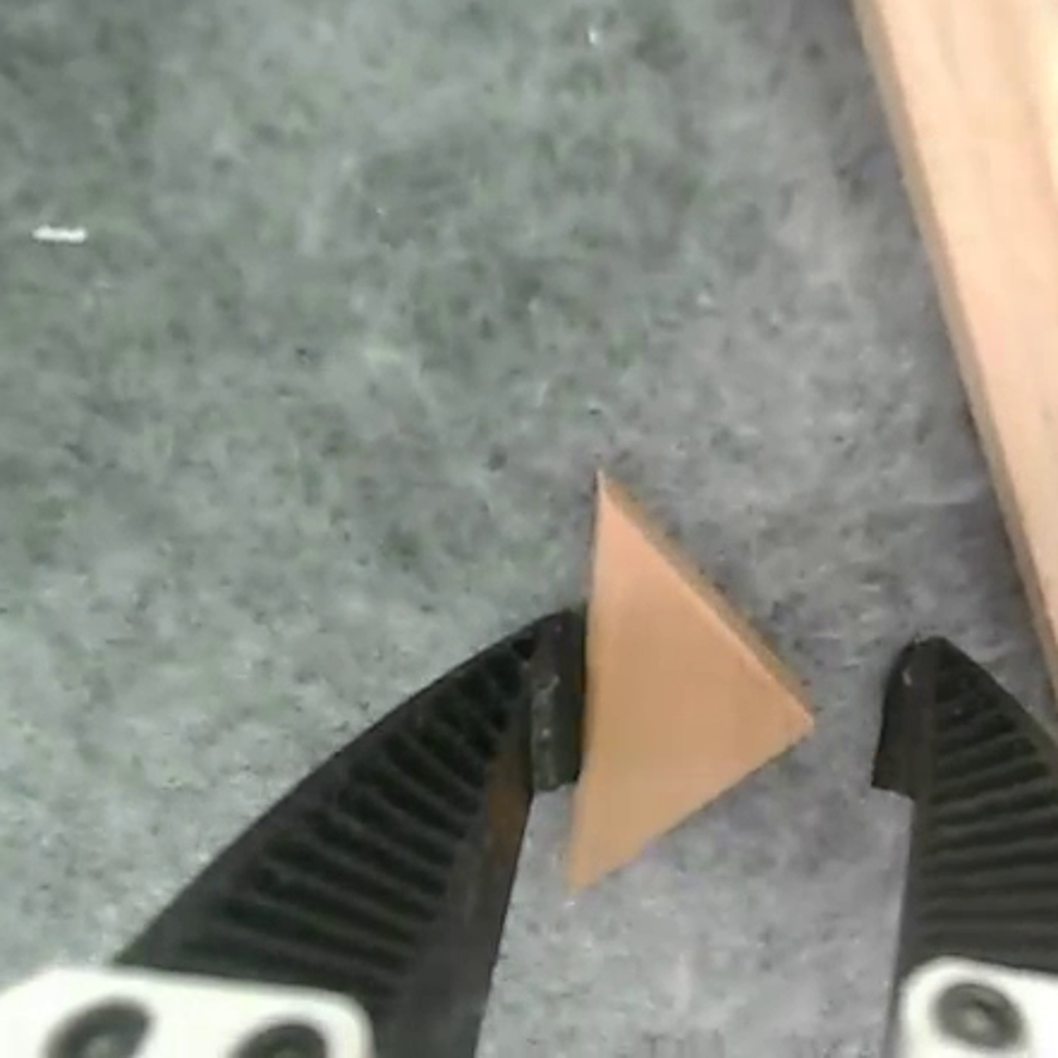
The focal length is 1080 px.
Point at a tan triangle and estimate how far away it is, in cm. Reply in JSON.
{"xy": [661, 702], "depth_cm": 11.2}
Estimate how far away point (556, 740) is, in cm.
11.1
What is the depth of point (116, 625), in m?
0.12
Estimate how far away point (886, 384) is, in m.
0.11
